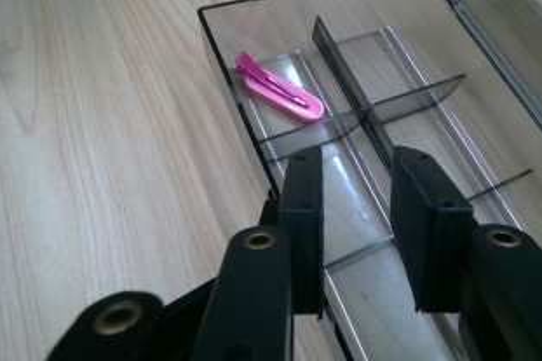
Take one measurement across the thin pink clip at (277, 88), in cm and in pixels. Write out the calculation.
Real size ≈ 1.6 cm
Edges: (269, 102), (284, 78)
Size in pixels = √((284 − 269)² + (102 − 78)²) = 28 px
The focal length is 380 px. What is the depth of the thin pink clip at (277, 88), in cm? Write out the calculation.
Distance = focal length × real size ÷ size in pixels = 380 × 1.6 ÷ 28 = 21.7 cm
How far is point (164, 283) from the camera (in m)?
0.16
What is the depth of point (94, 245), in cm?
16.0
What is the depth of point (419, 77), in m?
0.23
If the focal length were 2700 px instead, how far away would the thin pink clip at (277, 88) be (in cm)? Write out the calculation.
Distance = focal length × real size ÷ size in pixels = 2700 × 1.6 ÷ 28 = 154.3 cm
